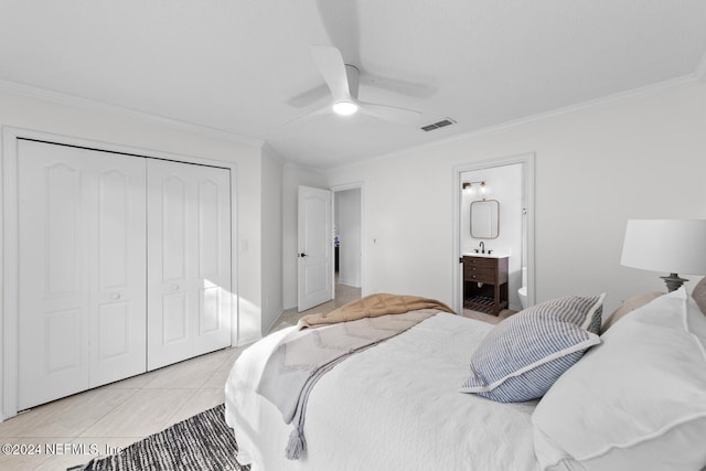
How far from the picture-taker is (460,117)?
2.72 meters

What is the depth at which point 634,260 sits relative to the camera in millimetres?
1665

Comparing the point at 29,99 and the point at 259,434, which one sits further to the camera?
the point at 29,99

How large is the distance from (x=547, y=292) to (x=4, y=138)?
4525mm

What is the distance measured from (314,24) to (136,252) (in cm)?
243

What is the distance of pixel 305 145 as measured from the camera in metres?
3.57

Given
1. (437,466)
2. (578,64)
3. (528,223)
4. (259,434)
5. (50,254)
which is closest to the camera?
(437,466)

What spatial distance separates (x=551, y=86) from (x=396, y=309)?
79.4 inches

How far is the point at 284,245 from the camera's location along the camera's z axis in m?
4.42

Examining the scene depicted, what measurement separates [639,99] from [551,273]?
4.96ft

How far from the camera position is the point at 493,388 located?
3.37 ft

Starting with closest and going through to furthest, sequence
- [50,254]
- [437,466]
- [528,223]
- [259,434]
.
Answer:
[437,466] → [259,434] → [50,254] → [528,223]

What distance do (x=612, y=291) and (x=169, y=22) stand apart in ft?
11.7

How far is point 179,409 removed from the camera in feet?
7.03

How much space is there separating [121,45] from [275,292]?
3123 millimetres

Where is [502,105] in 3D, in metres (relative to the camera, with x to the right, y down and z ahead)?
(1.28, -1.12, 2.46)

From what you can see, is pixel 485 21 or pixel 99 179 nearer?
pixel 485 21

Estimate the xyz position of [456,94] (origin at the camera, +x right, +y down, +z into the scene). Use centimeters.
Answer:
(82, -112, 226)

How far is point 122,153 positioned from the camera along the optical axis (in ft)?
8.27

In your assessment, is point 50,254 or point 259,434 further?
point 50,254

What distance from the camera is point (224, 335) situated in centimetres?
317

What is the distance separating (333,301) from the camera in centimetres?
510

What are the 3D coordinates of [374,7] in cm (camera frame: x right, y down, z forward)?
(10, -110, 138)
